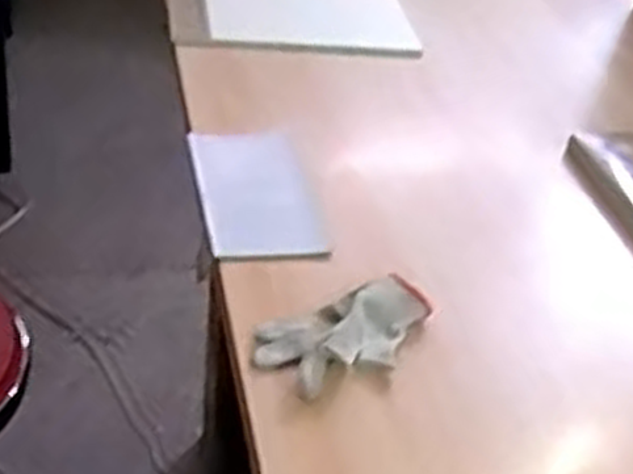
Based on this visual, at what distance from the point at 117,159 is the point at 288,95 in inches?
41.65

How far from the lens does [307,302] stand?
40.22 inches

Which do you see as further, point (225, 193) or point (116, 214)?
point (116, 214)

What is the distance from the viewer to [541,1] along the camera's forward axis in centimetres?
178.9

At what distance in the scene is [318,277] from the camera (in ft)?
3.444

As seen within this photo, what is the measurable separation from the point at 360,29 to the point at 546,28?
1.073 ft

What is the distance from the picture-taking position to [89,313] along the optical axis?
2.127 m

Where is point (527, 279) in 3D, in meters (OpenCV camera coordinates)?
(0.218, 0.043, 1.070)

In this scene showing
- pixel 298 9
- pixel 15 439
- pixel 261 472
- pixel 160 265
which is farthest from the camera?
pixel 160 265

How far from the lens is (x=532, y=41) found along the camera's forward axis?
1644 mm

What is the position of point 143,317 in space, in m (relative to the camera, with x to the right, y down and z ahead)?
(-0.344, 0.160, 2.093)

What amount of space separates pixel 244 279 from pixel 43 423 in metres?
1.033

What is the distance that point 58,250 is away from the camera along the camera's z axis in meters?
2.282

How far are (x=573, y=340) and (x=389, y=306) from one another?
185 mm

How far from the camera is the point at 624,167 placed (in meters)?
1.279

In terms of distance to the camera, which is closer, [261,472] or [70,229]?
[261,472]

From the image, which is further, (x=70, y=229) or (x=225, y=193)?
(x=70, y=229)

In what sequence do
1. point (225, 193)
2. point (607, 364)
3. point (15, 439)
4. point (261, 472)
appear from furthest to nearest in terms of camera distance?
point (15, 439) > point (225, 193) > point (607, 364) > point (261, 472)

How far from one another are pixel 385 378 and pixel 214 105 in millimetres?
603

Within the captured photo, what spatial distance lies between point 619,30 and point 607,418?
99.0 centimetres

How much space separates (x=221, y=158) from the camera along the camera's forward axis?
1179mm

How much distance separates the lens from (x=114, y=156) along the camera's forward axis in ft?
8.067

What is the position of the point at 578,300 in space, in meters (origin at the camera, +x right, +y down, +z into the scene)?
(0.267, 0.064, 1.050)
